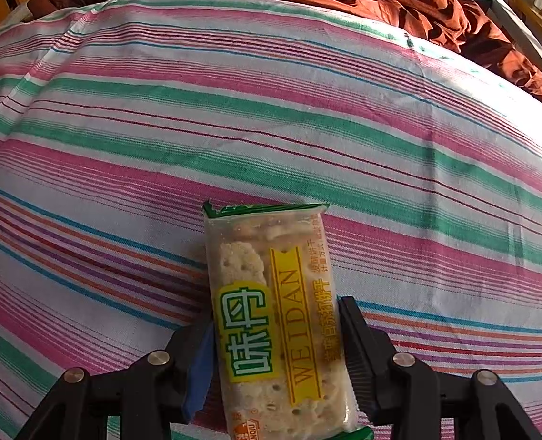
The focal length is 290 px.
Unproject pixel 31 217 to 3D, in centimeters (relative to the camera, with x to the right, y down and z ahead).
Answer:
(-14.1, -0.2, 13.0)

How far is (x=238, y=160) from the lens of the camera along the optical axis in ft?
0.489

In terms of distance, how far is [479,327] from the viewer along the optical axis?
0.118 m

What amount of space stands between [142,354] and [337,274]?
0.313 feet

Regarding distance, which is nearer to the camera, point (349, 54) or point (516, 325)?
point (516, 325)

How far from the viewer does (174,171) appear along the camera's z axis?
14.6 cm

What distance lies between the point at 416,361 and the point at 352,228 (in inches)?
3.08

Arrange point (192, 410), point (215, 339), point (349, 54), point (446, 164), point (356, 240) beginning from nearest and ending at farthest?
point (192, 410), point (215, 339), point (356, 240), point (446, 164), point (349, 54)

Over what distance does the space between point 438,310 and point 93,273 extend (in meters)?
0.170

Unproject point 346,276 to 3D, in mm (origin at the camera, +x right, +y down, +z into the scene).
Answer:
(34, 26, 129)

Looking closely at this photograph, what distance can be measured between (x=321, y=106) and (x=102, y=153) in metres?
0.135

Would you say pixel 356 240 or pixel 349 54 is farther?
pixel 349 54

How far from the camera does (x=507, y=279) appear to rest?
12.9cm

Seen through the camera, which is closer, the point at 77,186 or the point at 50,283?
the point at 50,283

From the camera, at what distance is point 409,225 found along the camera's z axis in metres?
0.141

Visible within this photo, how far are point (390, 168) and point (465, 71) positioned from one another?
0.169 meters

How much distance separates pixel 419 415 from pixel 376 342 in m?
0.033

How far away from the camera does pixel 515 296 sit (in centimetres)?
12.5

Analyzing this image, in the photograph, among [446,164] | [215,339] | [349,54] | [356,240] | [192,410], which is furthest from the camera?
[349,54]

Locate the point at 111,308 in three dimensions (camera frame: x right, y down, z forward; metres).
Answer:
(-0.074, 0.040, 0.116)

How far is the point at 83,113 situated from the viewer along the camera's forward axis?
0.527ft

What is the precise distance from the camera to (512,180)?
0.519ft

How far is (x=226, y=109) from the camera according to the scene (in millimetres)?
164
